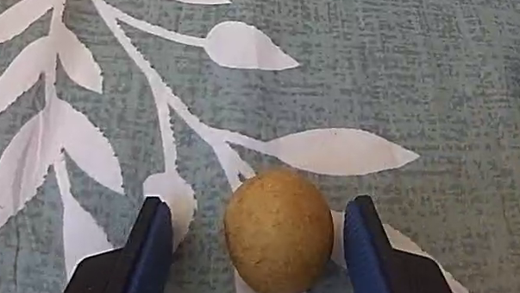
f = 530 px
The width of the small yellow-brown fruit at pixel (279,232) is 2.4 cm.
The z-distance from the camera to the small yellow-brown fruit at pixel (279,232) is 10.8 cm.
